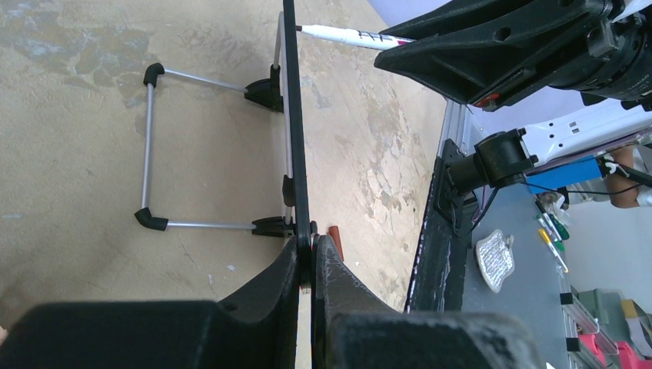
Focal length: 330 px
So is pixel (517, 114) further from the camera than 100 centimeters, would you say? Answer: no
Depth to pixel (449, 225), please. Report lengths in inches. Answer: 22.7 inches
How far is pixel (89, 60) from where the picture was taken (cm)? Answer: 28.1 centimeters
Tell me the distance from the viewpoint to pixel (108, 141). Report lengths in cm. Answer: 26.9 centimeters
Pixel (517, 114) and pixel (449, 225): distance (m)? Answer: 0.415 meters
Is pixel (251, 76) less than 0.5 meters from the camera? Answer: yes
